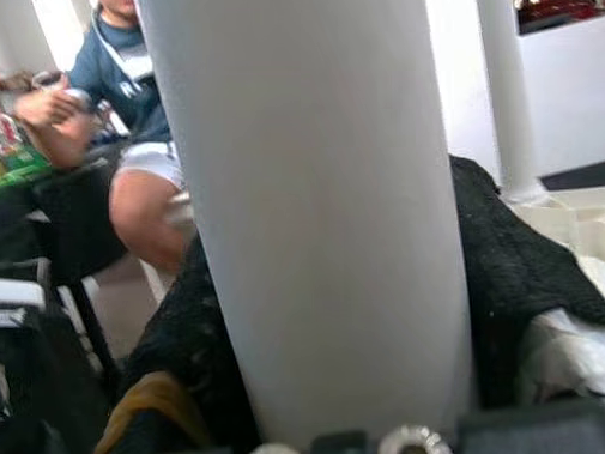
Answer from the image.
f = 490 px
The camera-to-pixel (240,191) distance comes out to 55mm.
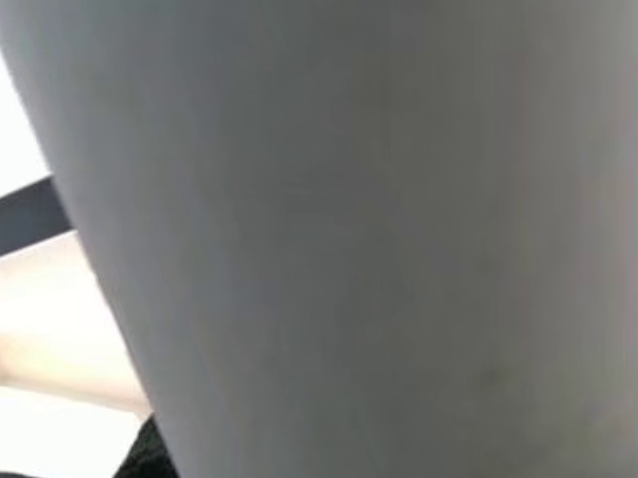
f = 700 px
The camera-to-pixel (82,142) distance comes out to 54mm.
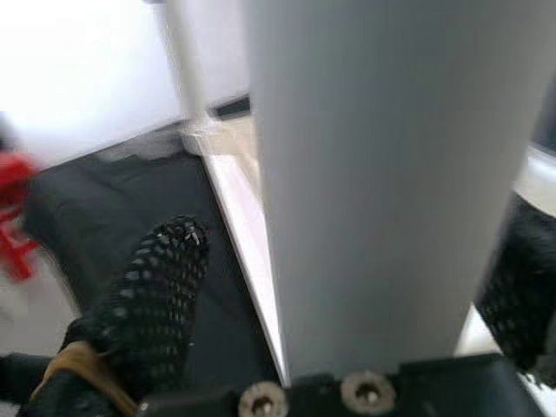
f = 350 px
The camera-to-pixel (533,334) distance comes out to 65mm.
